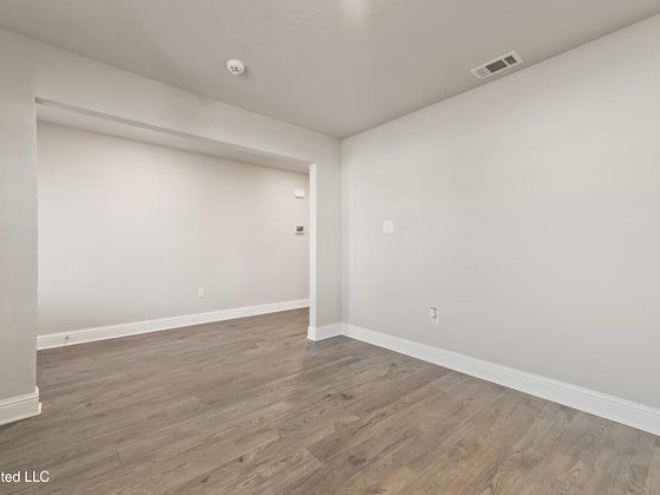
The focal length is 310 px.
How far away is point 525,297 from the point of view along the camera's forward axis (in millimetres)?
2505

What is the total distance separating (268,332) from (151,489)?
2.70 metres

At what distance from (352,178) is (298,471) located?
3203 mm

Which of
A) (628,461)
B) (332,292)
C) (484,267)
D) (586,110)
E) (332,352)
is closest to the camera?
(628,461)

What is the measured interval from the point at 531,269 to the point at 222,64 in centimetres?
294

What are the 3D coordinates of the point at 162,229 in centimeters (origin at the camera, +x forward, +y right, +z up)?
(430, -239, 25)

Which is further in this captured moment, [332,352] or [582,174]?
[332,352]

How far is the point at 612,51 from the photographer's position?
2.12 meters

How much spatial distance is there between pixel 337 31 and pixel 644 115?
6.76 ft

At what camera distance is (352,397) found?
2.37 metres

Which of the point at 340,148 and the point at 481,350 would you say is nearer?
the point at 481,350

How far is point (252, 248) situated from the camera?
5.23 meters

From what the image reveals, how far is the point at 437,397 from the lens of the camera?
2401mm

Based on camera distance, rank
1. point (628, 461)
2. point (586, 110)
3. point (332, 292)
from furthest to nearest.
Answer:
point (332, 292)
point (586, 110)
point (628, 461)

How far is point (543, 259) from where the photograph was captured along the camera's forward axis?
2.41m

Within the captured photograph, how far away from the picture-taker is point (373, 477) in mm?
1550

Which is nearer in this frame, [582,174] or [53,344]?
[582,174]

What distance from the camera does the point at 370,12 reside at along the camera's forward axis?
1.89 metres

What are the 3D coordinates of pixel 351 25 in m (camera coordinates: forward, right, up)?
(2.00, 0.14, 1.45)

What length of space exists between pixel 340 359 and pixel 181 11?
309 centimetres

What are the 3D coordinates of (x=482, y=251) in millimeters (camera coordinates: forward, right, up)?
(2766, 1355, -30)

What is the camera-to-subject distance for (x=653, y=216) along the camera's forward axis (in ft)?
6.49

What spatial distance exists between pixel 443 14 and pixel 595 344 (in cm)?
243
